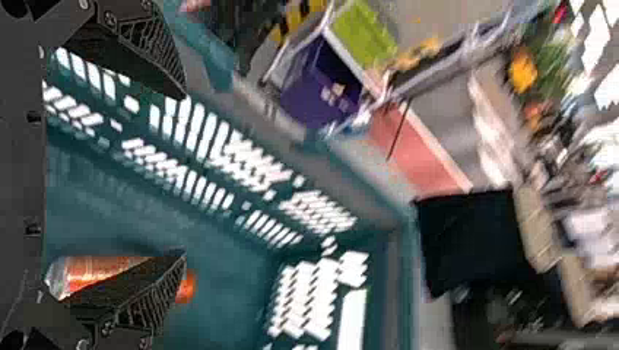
Of pixel (402, 53) and pixel (559, 311), the more remote from the camera is pixel (559, 311).
The depth of pixel (235, 96) is 0.26 m.
Relative to the camera, pixel (593, 162) is deeper than pixel (310, 25) by 1.59 m.
